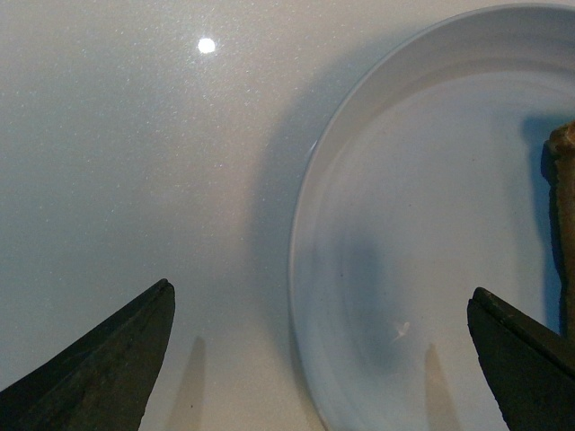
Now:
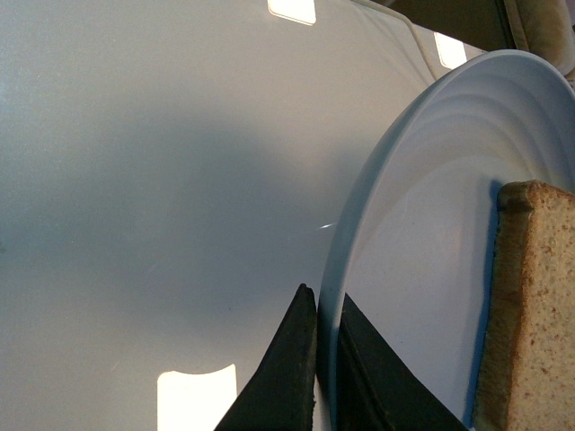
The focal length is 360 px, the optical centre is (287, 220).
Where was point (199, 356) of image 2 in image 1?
out of view
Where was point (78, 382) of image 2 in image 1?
out of view
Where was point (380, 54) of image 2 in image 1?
out of view
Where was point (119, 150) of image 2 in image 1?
out of view
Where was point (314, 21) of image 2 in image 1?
out of view
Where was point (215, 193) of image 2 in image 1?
out of view
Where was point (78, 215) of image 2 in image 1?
out of view
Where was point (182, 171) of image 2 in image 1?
out of view
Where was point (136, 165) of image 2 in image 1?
out of view
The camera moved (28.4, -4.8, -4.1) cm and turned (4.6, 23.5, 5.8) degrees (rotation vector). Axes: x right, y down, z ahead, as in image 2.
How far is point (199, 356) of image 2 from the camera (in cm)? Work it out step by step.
Match in image 1: out of view, so can't triangulate
Estimated depth ≈ 29.8 cm
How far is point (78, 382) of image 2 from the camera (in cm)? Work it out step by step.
Match in image 1: out of view, so can't triangulate
Estimated depth ≈ 25.5 cm
